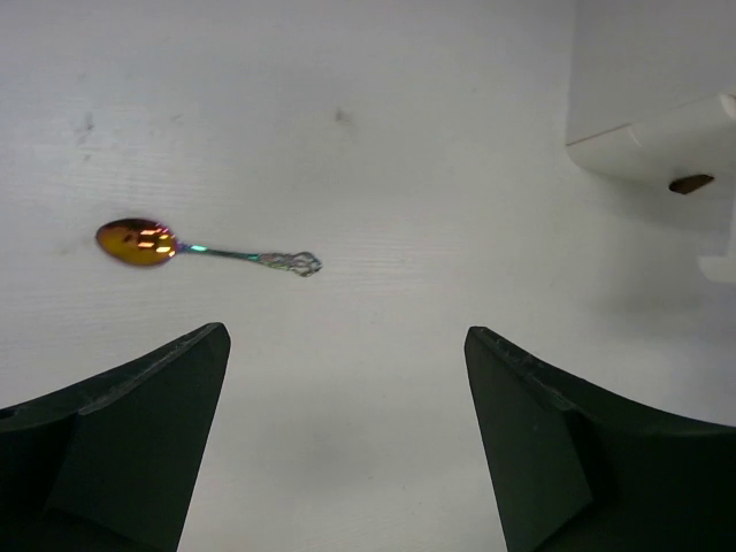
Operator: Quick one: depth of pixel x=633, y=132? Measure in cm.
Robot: About 40.6cm.
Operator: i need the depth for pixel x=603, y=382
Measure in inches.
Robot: About 19.5in.
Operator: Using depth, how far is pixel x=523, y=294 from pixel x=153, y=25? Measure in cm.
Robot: About 39.6cm.
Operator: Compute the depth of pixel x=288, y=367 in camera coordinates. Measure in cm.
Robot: About 36.8cm.
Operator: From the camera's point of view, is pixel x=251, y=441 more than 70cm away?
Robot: No.
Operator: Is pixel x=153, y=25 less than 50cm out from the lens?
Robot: Yes.
